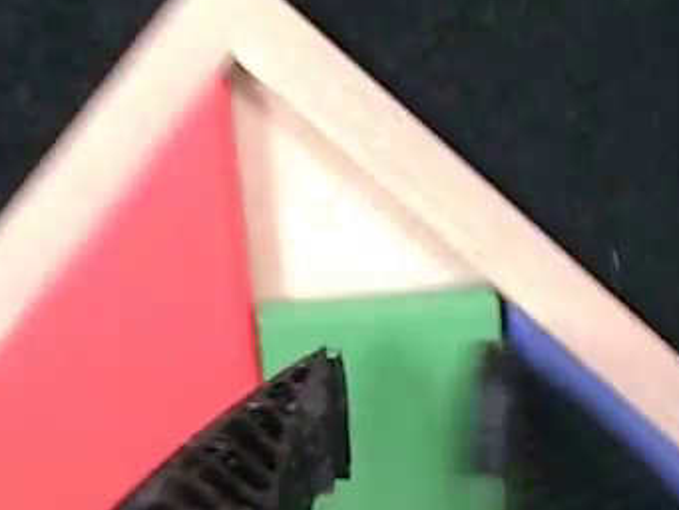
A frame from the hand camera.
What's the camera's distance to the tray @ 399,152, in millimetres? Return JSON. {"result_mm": 138}
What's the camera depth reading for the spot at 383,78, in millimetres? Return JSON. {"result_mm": 138}
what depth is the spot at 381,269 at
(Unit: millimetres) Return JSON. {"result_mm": 144}
